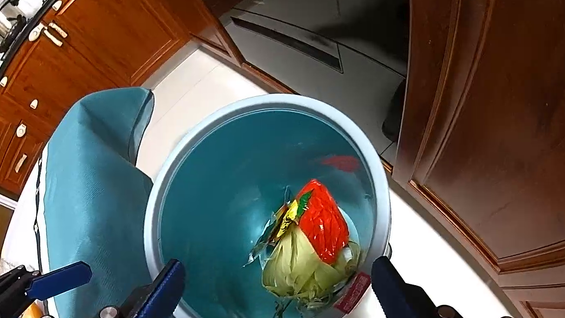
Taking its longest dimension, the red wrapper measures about 3.7 inches.
